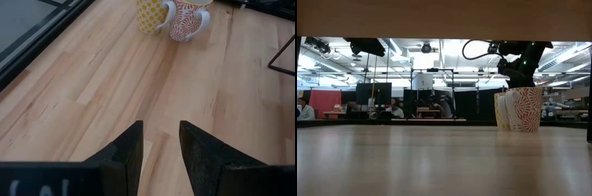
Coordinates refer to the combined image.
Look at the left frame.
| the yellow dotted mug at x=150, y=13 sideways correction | Left by 0.3 in. |
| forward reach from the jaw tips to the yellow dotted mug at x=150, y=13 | 13.6 in. |
